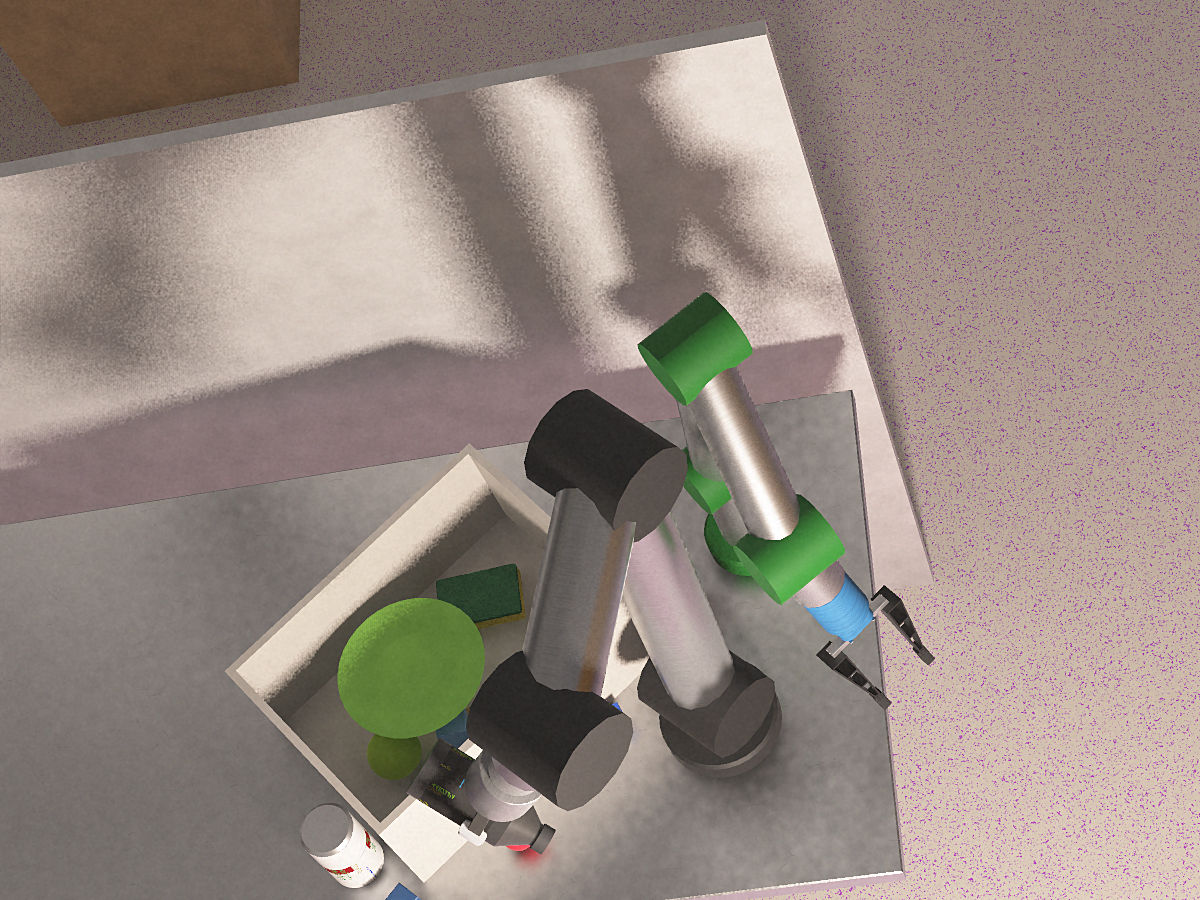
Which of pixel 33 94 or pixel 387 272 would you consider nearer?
pixel 387 272

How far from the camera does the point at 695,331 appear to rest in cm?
255.8

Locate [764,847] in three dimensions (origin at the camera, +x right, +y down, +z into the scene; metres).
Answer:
(0.190, 0.458, 2.938)

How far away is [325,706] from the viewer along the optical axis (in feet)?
10.363

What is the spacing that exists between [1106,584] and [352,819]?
1420mm

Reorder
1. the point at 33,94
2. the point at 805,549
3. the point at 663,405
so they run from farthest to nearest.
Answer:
the point at 33,94, the point at 663,405, the point at 805,549

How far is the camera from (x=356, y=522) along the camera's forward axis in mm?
3276

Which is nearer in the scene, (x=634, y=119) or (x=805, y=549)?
(x=805, y=549)

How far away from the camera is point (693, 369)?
2.557 meters

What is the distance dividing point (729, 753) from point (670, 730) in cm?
9.7

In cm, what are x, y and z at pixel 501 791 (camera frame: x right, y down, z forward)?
(-9.8, 33.9, 253.1)

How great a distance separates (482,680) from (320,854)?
31.7 cm

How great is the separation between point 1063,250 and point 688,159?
1396 millimetres

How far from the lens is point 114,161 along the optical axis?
288.5 cm

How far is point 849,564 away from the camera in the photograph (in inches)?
121.24

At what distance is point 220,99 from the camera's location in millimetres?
4750

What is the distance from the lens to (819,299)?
3.206 m
